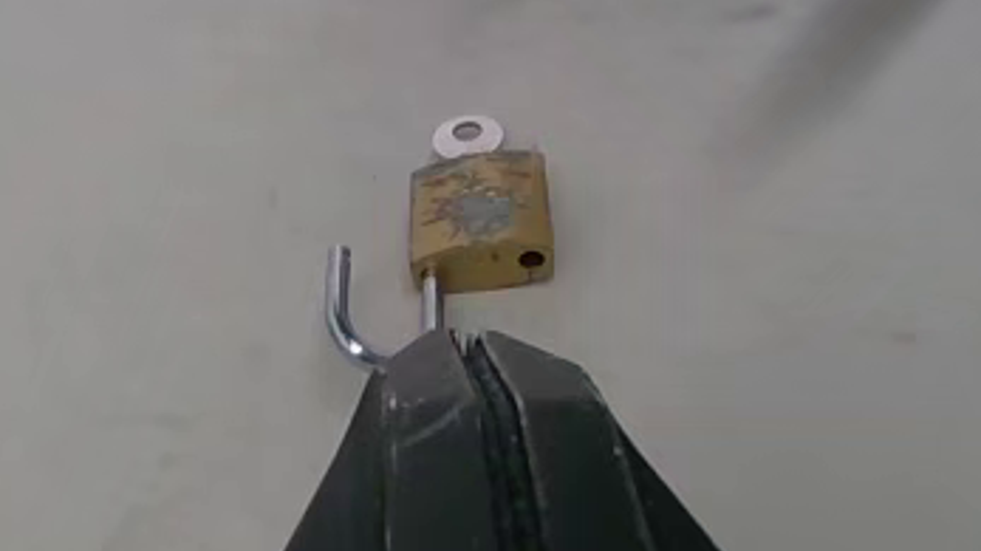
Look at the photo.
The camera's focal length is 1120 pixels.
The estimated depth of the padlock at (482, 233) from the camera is 17.1 centimetres.
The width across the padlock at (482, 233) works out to 2.2 centimetres.
